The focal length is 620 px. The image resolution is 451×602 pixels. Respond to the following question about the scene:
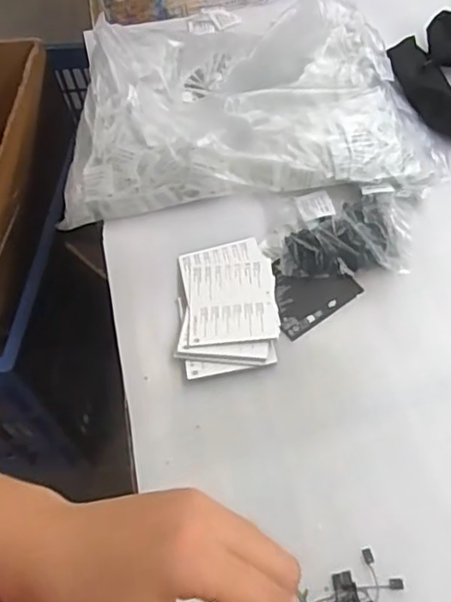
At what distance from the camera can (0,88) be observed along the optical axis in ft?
4.42

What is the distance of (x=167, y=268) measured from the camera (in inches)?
28.01

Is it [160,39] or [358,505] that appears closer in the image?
[358,505]

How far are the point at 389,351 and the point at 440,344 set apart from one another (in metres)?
0.05

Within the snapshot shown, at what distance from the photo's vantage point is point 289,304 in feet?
2.23

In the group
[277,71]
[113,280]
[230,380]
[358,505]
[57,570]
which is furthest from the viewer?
[277,71]

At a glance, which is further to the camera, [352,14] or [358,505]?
[352,14]

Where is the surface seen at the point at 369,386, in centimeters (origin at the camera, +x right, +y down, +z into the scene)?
(13.8, 7.4, 61.4)

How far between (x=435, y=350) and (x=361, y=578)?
21.5 centimetres

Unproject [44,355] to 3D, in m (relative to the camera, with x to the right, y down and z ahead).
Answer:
(-0.284, 0.075, 1.017)

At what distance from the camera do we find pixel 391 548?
55.4 cm

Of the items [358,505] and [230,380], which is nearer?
[358,505]

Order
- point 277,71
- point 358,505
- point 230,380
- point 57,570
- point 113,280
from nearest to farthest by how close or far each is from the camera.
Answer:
point 57,570 < point 358,505 < point 230,380 < point 113,280 < point 277,71

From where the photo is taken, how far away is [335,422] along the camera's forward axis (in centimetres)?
60.2

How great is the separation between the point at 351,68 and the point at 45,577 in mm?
704

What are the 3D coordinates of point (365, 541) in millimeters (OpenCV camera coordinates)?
(116, 189, 557)

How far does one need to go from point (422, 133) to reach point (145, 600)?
64.6 cm

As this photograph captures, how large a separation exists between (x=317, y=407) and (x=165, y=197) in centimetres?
30.3

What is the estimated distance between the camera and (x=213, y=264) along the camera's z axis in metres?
0.70

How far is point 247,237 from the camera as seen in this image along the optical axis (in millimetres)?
726

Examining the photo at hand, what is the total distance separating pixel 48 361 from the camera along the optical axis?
1010 millimetres

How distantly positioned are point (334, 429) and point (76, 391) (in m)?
0.51

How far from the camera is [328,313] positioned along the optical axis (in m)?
0.67
